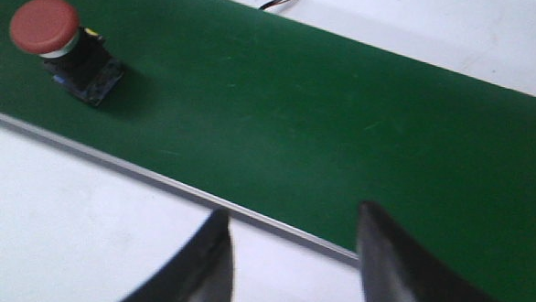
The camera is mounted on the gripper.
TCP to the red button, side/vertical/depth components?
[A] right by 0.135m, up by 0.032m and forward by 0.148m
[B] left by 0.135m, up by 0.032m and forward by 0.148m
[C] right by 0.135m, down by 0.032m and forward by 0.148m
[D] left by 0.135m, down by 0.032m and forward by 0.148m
[B] left by 0.135m, up by 0.032m and forward by 0.148m
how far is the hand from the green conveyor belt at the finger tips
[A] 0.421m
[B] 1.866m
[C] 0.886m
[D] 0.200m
[D] 0.200m
